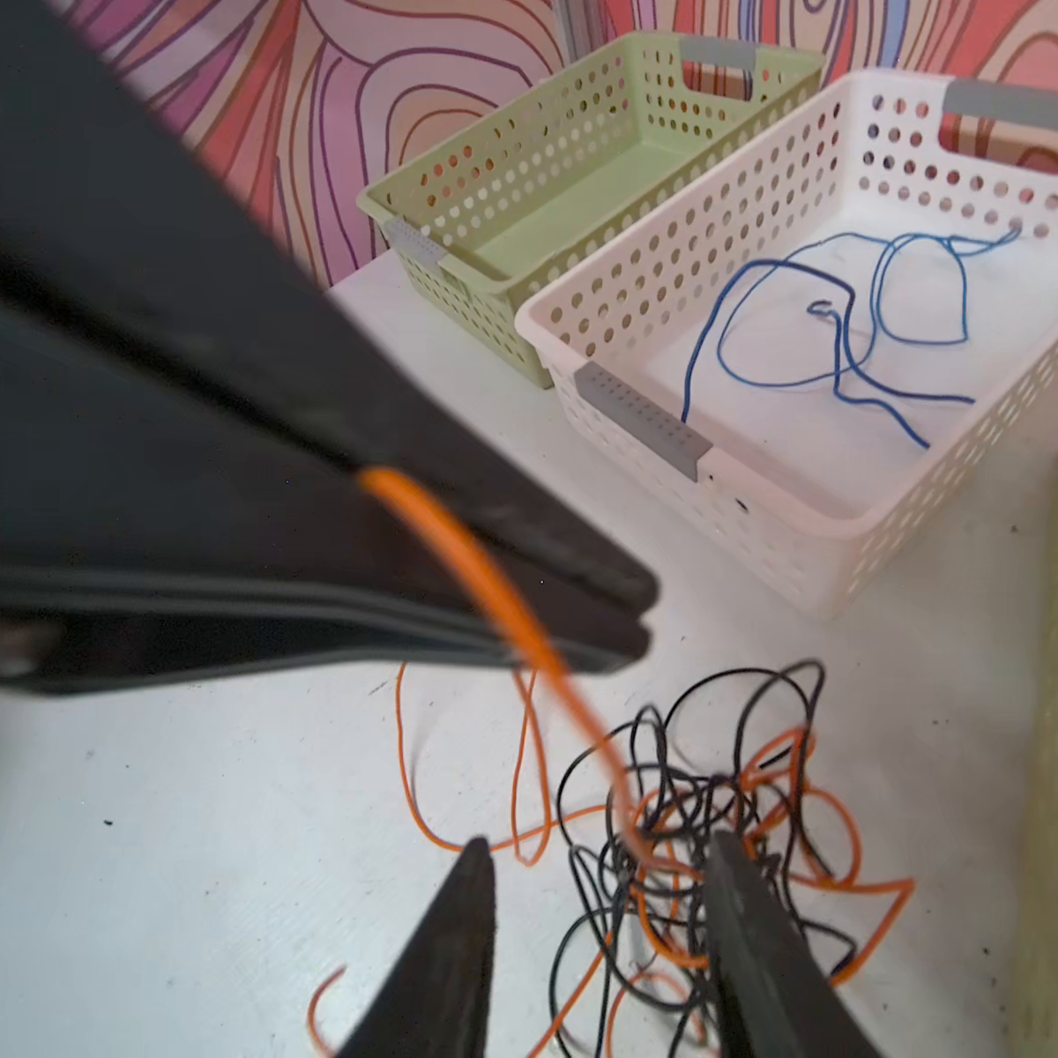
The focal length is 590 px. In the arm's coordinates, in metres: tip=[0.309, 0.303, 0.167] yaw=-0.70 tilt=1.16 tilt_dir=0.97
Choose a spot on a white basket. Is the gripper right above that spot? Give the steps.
White basket: at (797, 472)
Spot straight below the gripper: (677, 957)
Offset right in the picture ~ 0.083 m
Offset up in the picture ~ 0.198 m
Picture right, in the arm's axes = (cos(yaw), sin(yaw)) = (cos(-0.70), sin(-0.70)) = (0.765, -0.644)
Picture up, in the arm's axes = (-sin(yaw), cos(yaw)) = (0.644, 0.765)
Move = offset right * picture right + offset up * picture up = 0.083 * (0.765, -0.644) + 0.198 * (0.644, 0.765) = (0.191, 0.098) m
New position = tip + move = (0.309, 0.303) + (0.191, 0.098) = (0.500, 0.401) m
Distance to move = sqrt(0.191**2 + 0.098**2) = 0.215 m
Lined up (within 0.02 m)? 0.215 >= 0.02, so no
